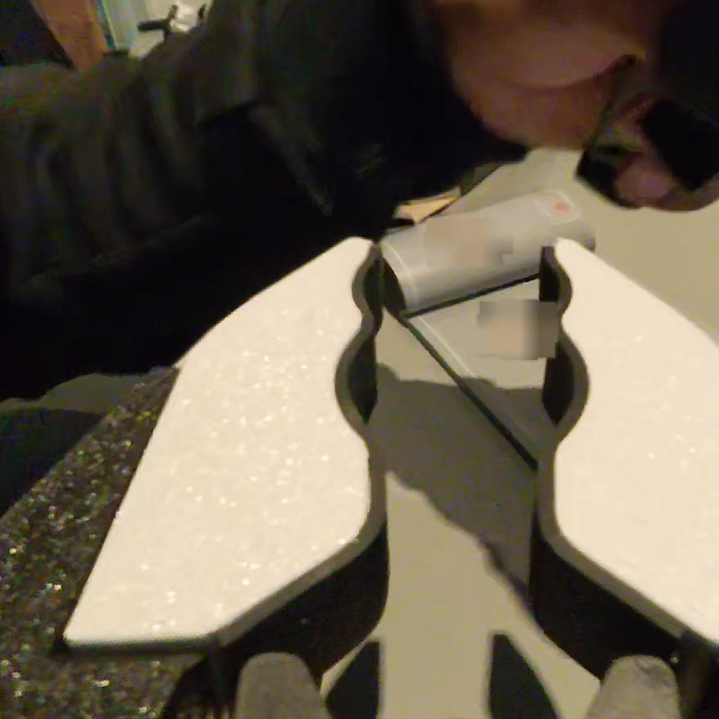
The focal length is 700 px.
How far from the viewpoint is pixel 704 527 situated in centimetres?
7.1

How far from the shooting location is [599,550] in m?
0.07

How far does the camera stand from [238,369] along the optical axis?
0.10 metres

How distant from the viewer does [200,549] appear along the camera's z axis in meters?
0.07

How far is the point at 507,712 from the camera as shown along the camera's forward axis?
20.6cm

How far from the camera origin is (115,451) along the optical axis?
8.7 cm

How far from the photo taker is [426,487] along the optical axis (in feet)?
0.95

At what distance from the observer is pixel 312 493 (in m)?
0.08

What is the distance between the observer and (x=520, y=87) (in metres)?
0.17
